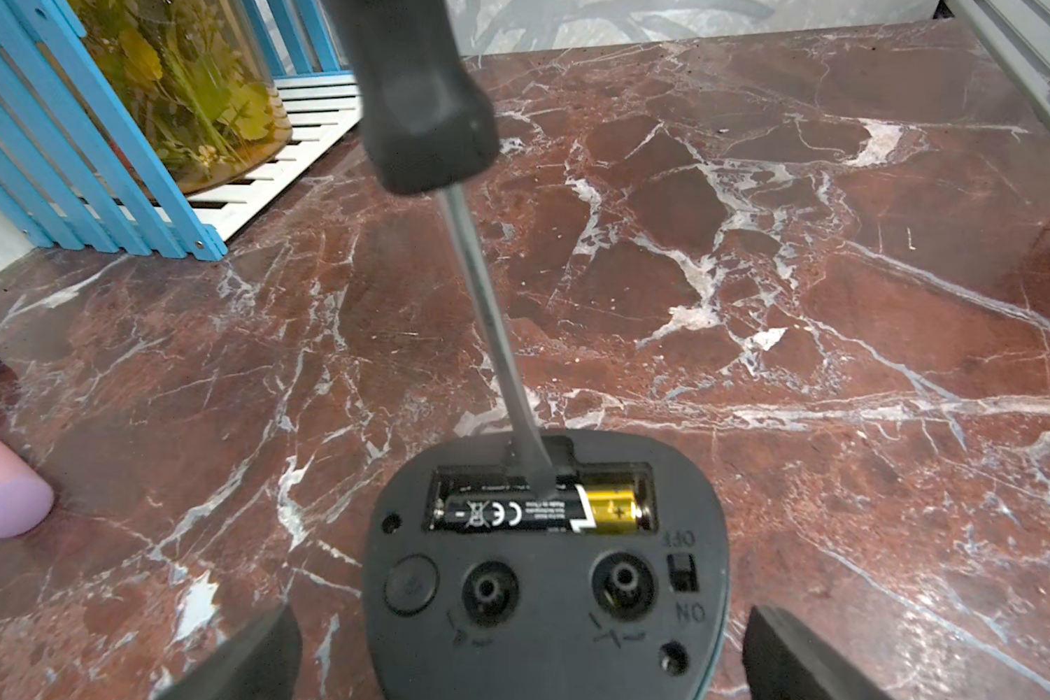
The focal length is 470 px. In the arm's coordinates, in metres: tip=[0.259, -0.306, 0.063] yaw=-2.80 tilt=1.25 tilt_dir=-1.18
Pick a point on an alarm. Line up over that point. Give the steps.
Alarm: pixel (547, 675)
Going straight down, the gripper lands at: (520, 636)
Error right in the picture ≈ 0.005 m
Error up in the picture ≈ -0.006 m
Picture right, in the arm's axes = (cos(yaw), sin(yaw)) = (cos(-2.80), sin(-2.80)) = (-0.942, -0.335)
Picture up, in the arm's axes = (-sin(yaw), cos(yaw)) = (0.335, -0.942)
Move = error right × picture right + error up × picture up = 0.005 × (-0.942, -0.335) + (-0.006) × (0.335, -0.942) = (-0.007, 0.004) m
New position = tip + move = (0.259, -0.306) + (-0.007, 0.004) = (0.252, -0.302) m
Length of the move = √((-0.007)² + 0.004²) = 0.008 m
Already lined up (within 0.02 m)? 0.008 < 0.02, so yes
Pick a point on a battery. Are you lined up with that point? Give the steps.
Battery: pixel (540, 510)
Going straight down, the gripper lands at: (520, 636)
Error right in the picture ≈ 0.005 m
Error up in the picture ≈ 0.027 m
Picture right, in the arm's axes = (cos(yaw), sin(yaw)) = (cos(-2.80), sin(-2.80)) = (-0.942, -0.335)
Picture up, in the arm's axes = (-sin(yaw), cos(yaw)) = (0.335, -0.942)
Move = error right × picture right + error up × picture up = 0.005 × (-0.942, -0.335) + 0.027 × (0.335, -0.942) = (0.004, -0.027) m
New position = tip + move = (0.259, -0.306) + (0.004, -0.027) = (0.263, -0.333) m
Length of the move = √(0.004² + (-0.027)²) = 0.027 m
Lined up (within 0.02 m)? 0.027 ≥ 0.02, so no
